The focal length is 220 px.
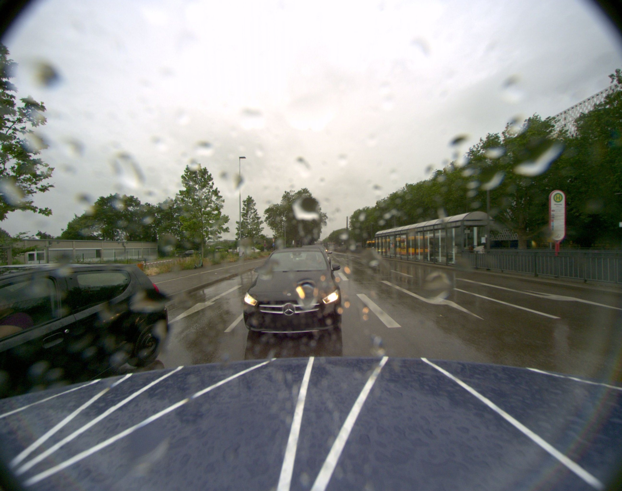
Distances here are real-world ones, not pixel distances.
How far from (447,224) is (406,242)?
19.5 feet

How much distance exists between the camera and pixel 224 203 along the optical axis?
19.6 metres

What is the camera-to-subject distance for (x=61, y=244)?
3422 cm

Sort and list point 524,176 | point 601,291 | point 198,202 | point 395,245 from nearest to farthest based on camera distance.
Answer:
1. point 601,291
2. point 198,202
3. point 395,245
4. point 524,176

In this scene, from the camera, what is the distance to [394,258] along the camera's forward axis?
2272 centimetres

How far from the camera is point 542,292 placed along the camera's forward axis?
6.91 m

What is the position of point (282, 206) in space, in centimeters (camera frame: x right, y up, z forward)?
(-916, 1275, 6696)

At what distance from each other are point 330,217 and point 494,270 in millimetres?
54069

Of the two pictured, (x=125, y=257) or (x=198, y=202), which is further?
(x=125, y=257)

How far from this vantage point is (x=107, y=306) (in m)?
2.83

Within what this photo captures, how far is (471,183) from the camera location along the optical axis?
3335 centimetres

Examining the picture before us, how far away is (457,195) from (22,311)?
40617 millimetres

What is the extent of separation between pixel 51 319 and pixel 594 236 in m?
60.0

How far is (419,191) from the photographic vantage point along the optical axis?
5082 cm

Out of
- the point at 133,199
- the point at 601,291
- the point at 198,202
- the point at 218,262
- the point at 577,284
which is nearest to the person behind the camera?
the point at 601,291

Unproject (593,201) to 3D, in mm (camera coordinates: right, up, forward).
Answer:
(35113, 5741, 27306)

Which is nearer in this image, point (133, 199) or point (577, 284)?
point (577, 284)

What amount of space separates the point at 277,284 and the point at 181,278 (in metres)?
9.78

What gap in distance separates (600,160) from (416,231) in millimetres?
19553

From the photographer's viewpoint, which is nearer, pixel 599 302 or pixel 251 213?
pixel 599 302

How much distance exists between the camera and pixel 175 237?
52.4 metres

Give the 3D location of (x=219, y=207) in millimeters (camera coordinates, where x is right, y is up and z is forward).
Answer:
(-8225, 3582, 19420)

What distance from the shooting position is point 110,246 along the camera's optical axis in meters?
42.3
